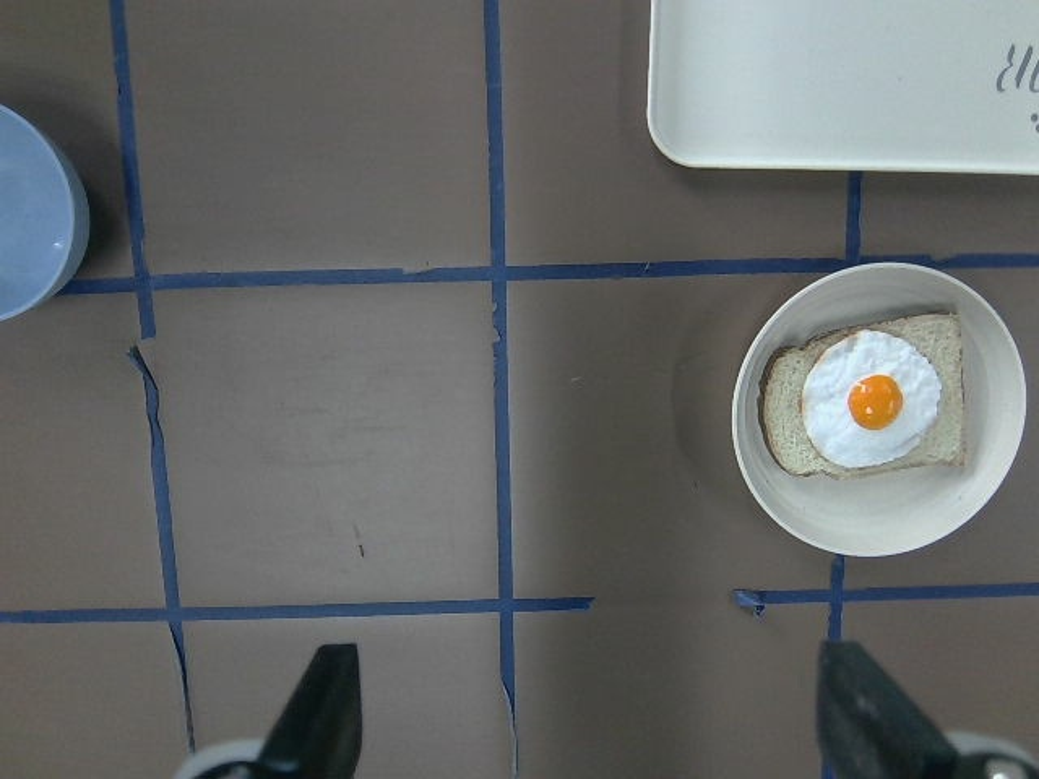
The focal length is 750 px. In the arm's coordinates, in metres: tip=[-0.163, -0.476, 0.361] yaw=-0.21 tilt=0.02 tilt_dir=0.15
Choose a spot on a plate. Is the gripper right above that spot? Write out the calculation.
Plate: at (896, 512)
Where the gripper would land: (536, 419)
Gap right in the image ≈ 0.253 m
Gap up in the image ≈ -0.072 m
Image right, in the arm's axes = (cos(yaw), sin(yaw)) = (cos(-0.21), sin(-0.21)) = (0.978, -0.208)
Image up, in the arm's axes = (-sin(yaw), cos(yaw)) = (0.208, 0.978)
Move = gap right * image right + gap up * image up = 0.253 * (0.978, -0.208) + (-0.072) * (0.208, 0.978) = (0.232, -0.123) m
Target = tip + move = (-0.163, -0.476) + (0.232, -0.123) = (0.069, -0.599) m
Distance to move = sqrt(0.232^2 + (-0.123)^2) = 0.263 m
Lined up (within 0.02 m)? 0.263 >= 0.02, so no
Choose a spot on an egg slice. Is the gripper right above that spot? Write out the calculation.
Egg slice: at (870, 396)
Where the gripper would land: (536, 419)
Gap right in the image ≈ 0.220 m
Gap up in the image ≈ 0.013 m
Image right, in the arm's axes = (cos(yaw), sin(yaw)) = (cos(-0.21), sin(-0.21)) = (0.978, -0.208)
Image up, in the arm's axes = (-sin(yaw), cos(yaw)) = (0.208, 0.978)
Move = gap right * image right + gap up * image up = 0.220 * (0.978, -0.208) + 0.013 * (0.208, 0.978) = (0.218, -0.033) m
Target = tip + move = (-0.163, -0.476) + (0.218, -0.033) = (0.055, -0.509) m
Distance to move = sqrt(0.218^2 + (-0.033)^2) = 0.220 m
Lined up (within 0.02 m)? 0.220 >= 0.02, so no
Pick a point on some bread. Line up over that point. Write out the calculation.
Bread: at (932, 333)
Where the gripper would land: (536, 419)
Gap right in the image ≈ 0.265 m
Gap up in the image ≈ 0.053 m
Image right, in the arm's axes = (cos(yaw), sin(yaw)) = (cos(-0.21), sin(-0.21)) = (0.978, -0.208)
Image up, in the arm's axes = (-sin(yaw), cos(yaw)) = (0.208, 0.978)
Move = gap right * image right + gap up * image up = 0.265 * (0.978, -0.208) + 0.053 * (0.208, 0.978) = (0.270, -0.003) m
Target = tip + move = (-0.163, -0.476) + (0.270, -0.003) = (0.107, -0.479) m
Distance to move = sqrt(0.270^2 + (-0.003)^2) = 0.270 m
Already lined up (within 0.02 m)? 0.270 >= 0.02, so no
